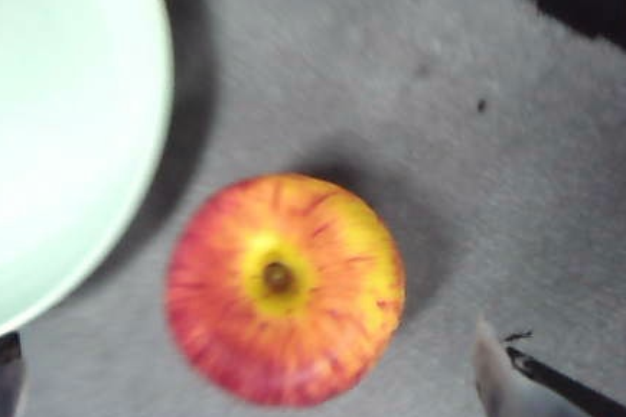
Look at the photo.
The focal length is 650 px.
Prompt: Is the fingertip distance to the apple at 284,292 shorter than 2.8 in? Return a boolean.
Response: true

